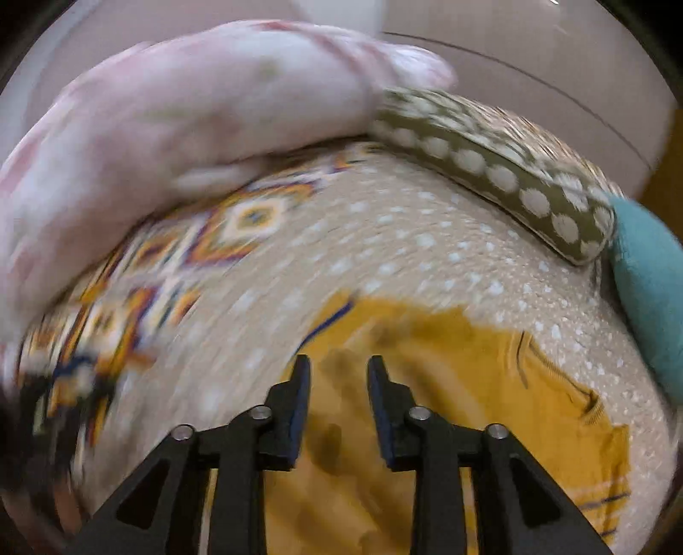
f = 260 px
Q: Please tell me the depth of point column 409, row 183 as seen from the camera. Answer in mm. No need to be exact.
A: 343mm.
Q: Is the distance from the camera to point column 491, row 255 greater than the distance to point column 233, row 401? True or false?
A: True.
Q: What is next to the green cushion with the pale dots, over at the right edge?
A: A teal, rounded cushion is next to it.
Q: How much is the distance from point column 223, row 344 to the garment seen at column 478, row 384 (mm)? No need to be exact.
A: 209mm.
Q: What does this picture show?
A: It shows a black two-fingered gripper over a yellow garment lying on a speckled beige surface, with cushions and patterned fabrics around it.
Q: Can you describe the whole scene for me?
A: A mustard-yellow garment with dark blue stripes is spread out on a beige, speckled fabric surface, with two black gripper fingers in front of it. Around it are a green cushion with pale dots, a teal cushion and a colorful geometric-patterned fabric. A big, soft-looking pink and white bundle fills the upper left, and parts of the image are blurry.
